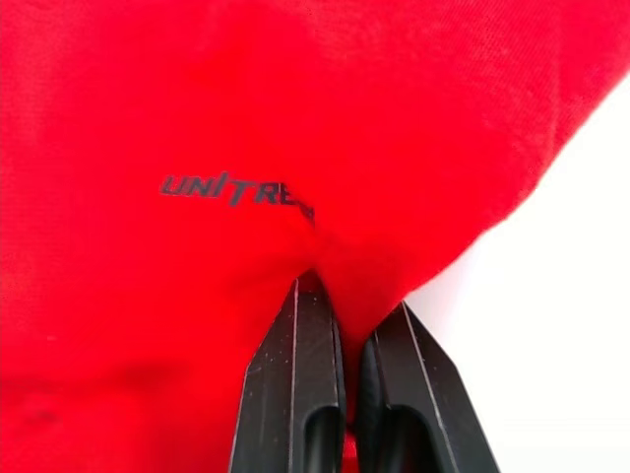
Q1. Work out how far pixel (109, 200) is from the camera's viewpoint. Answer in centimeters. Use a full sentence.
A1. The estimated depth of pixel (109, 200) from the camera is 10.0 cm.

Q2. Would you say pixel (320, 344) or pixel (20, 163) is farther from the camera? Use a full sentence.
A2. Ranking pixel (320, 344) and pixel (20, 163) by depth, the farther comes out as pixel (20, 163).

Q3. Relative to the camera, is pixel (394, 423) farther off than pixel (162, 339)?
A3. no

